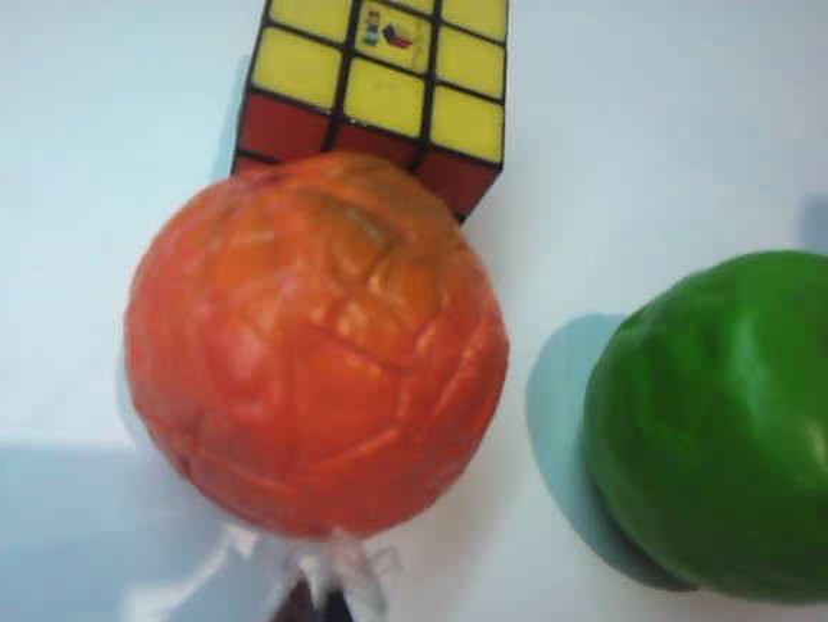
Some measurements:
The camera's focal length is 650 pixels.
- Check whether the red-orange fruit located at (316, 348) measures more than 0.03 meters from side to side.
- yes
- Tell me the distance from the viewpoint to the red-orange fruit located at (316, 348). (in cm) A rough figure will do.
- 10 centimeters
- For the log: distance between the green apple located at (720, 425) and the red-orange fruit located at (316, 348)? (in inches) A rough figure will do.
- 3 inches
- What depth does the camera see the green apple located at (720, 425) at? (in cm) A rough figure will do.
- 13 centimeters
